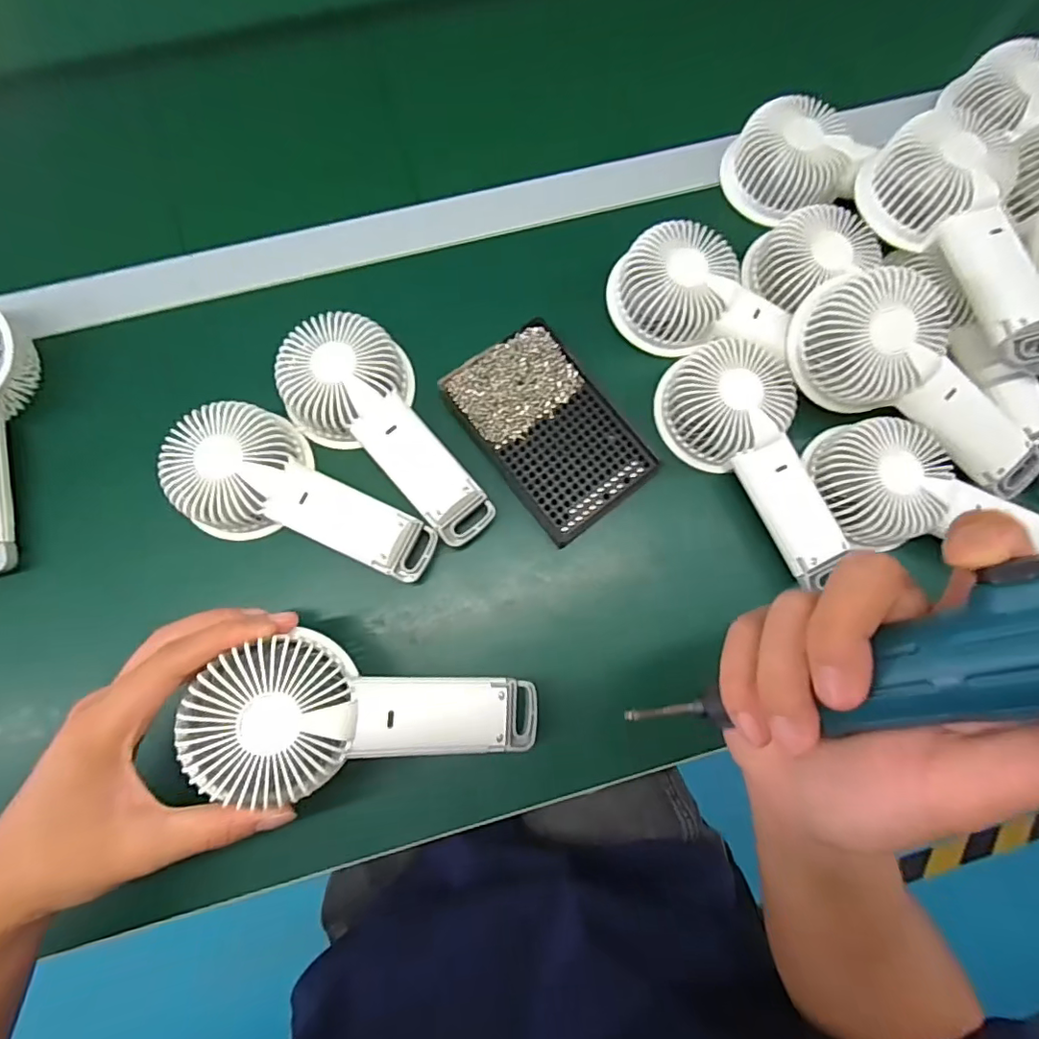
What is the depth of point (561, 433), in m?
0.361
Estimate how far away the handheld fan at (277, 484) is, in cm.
35.2
